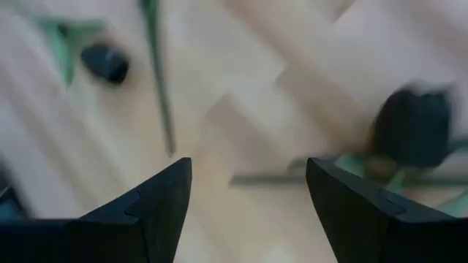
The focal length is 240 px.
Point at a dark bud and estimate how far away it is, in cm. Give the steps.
Location: (412, 129)
Edge pixels: (409, 166), (414, 91)
Apparent size = √((414 − 409)² + (166 − 91)²) = 75 px
Actual size ≈ 3.8 cm
Depth = focal length × actual size / apparent size = 240 × 3.8 / 75 = 12.2 cm
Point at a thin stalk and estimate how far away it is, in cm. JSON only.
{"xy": [158, 87], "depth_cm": 20.7}
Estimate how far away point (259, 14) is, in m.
0.17
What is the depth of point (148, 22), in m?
0.20
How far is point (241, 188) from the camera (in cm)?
18.8
